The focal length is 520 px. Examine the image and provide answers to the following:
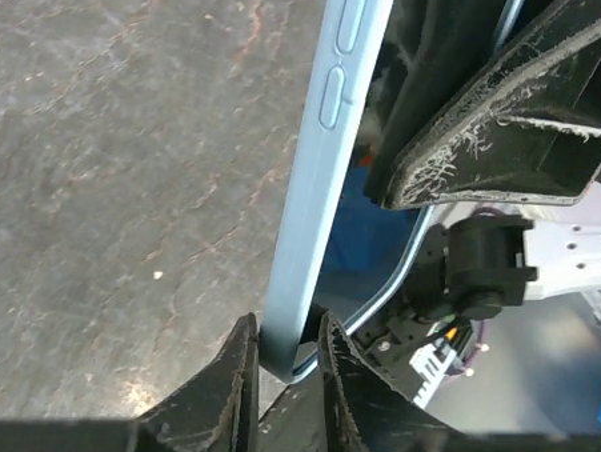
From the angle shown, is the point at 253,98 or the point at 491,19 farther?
the point at 253,98

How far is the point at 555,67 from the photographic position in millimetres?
139

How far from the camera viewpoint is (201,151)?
0.500 m

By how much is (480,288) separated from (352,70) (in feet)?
1.305

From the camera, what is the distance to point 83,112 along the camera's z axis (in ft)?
1.480

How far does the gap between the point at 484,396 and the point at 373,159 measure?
0.532 m

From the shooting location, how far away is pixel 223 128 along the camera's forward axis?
20.56 inches

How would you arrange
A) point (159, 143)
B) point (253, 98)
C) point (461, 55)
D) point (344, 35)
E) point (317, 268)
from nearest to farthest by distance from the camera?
point (344, 35) → point (317, 268) → point (461, 55) → point (159, 143) → point (253, 98)

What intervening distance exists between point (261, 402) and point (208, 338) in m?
0.073

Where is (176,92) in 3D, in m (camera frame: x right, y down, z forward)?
(-0.118, -0.127, 0.507)

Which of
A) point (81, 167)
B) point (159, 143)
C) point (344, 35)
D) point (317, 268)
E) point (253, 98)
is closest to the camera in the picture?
point (344, 35)

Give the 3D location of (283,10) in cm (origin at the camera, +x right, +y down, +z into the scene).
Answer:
(-2.0, -25.0, 62.4)

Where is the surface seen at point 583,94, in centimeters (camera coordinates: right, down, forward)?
(8.5, -4.0, 15.9)

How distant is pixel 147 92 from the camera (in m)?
0.491

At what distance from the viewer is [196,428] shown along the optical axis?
0.074 m

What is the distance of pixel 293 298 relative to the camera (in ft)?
0.404

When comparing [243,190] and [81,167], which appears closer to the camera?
[81,167]

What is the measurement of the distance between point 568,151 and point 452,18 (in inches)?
2.31

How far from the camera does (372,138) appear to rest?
13.8 centimetres

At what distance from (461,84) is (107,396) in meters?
0.348

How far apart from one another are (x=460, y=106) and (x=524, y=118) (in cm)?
2.6

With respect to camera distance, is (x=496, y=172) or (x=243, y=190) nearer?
(x=496, y=172)

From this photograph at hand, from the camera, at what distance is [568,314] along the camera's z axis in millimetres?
720
